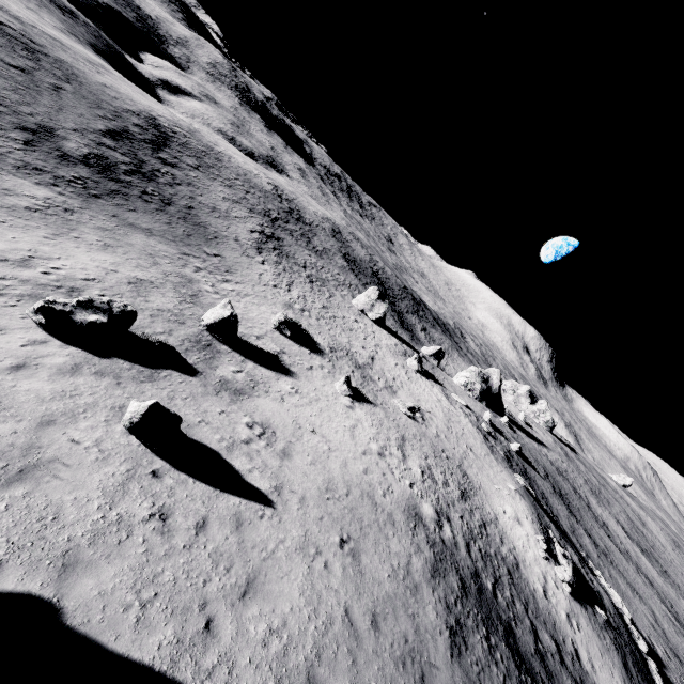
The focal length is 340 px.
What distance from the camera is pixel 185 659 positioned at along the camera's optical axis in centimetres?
659

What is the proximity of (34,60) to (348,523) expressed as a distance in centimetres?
5329

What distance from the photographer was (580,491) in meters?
65.1

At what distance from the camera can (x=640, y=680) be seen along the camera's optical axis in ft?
71.3

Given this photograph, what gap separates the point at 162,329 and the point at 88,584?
13.2m

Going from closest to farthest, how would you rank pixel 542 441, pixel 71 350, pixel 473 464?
pixel 71 350 < pixel 473 464 < pixel 542 441

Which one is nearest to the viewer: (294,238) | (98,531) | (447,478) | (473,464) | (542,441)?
(98,531)

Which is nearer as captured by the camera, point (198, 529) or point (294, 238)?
point (198, 529)

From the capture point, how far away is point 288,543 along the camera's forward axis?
10.4 meters

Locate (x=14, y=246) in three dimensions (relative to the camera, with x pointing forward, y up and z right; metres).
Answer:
(16.19, 4.53, -15.50)

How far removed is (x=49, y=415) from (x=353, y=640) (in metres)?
10.3

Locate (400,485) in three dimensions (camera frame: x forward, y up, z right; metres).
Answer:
(18.42, -7.74, 3.14)

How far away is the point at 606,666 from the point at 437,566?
1458 centimetres

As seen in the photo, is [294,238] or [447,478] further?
[294,238]

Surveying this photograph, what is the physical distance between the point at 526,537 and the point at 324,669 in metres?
22.0

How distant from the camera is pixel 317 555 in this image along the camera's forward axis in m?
10.7

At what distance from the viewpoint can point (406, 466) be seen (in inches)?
829

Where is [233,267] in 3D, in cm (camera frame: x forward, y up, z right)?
(3722, 808, -1181)

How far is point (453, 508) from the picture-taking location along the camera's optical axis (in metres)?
20.5

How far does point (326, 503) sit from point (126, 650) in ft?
25.3

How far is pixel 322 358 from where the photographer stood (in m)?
29.7

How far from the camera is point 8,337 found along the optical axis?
36.8 feet

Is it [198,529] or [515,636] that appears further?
[515,636]
